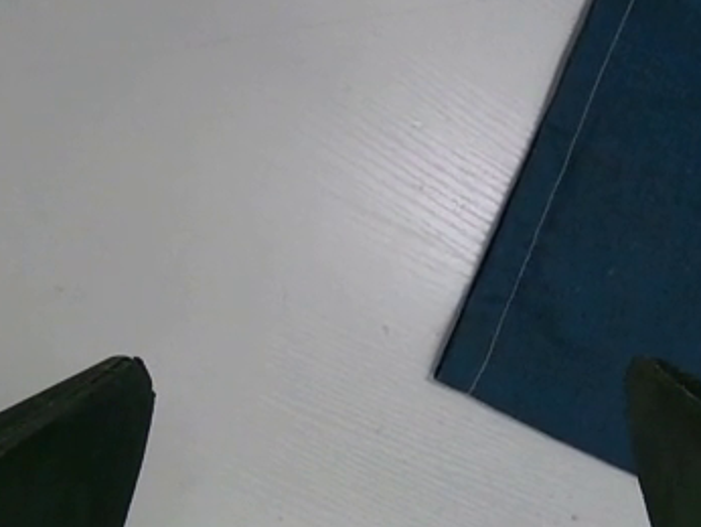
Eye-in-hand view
Tell me how far into the scene point (390, 319) sits, measured from the camera. Measure in inches. 14.2 in
What depth would a depth sensor at the camera report for point (284, 221)? Measure in inches. 13.9 in
What's the range from the camera to point (383, 45)? Measure in inches. 14.3 in
Camera distance of point (163, 331)? Measure in inches. 13.4 in
Estimate the distance that separates point (390, 319) and point (622, 315). Measure in inches. 4.7 in
